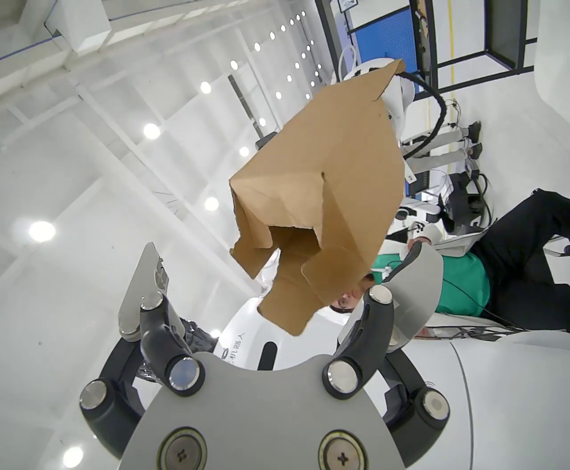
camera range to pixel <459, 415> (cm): 22
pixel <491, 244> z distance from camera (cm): 82
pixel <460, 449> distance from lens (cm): 20
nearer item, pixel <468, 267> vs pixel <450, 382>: pixel <450, 382>
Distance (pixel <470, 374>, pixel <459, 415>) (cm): 5
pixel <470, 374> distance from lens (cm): 24
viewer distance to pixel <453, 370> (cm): 25
